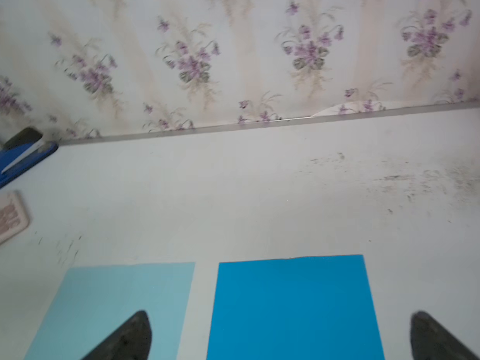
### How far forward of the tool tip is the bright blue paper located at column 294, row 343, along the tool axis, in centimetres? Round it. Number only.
14

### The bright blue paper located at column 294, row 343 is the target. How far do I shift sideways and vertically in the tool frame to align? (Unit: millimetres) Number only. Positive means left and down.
-21, 223

